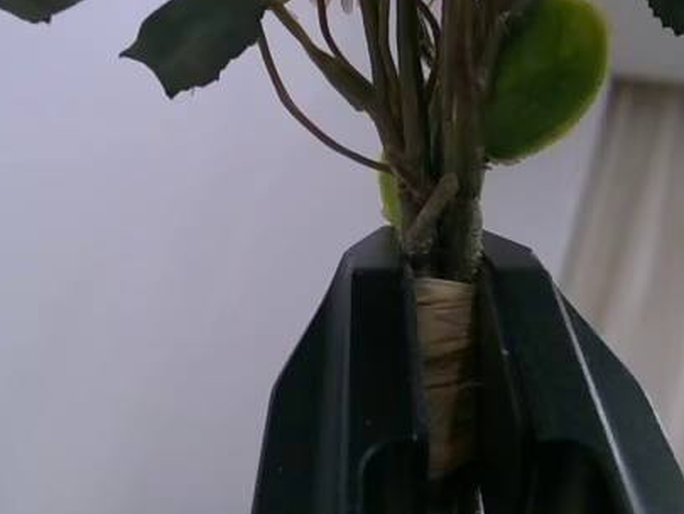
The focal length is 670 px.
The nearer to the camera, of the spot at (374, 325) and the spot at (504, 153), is the spot at (374, 325).
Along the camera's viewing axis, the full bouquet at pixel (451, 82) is 0.09 meters out.
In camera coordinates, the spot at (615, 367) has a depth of 0.07 meters.
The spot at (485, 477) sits 0.08 meters from the camera.
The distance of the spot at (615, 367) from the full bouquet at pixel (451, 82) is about 0.04 meters.
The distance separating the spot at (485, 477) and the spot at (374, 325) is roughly 0.02 meters.
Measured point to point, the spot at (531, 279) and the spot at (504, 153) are 0.02 meters apart.
